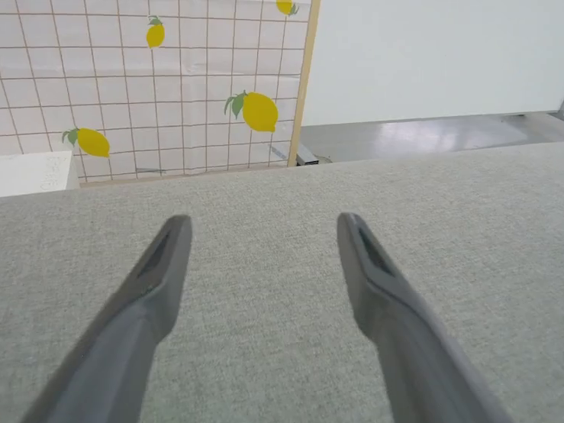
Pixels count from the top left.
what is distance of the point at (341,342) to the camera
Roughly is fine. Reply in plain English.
The depth is 16 cm.
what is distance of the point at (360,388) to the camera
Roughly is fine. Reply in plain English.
The depth is 14 cm.
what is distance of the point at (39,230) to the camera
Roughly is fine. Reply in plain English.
The depth is 20 cm.
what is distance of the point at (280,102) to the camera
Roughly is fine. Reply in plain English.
The depth is 78 cm.
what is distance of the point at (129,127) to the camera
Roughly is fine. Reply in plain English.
The depth is 69 cm.
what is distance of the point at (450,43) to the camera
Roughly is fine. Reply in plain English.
The depth is 106 cm.
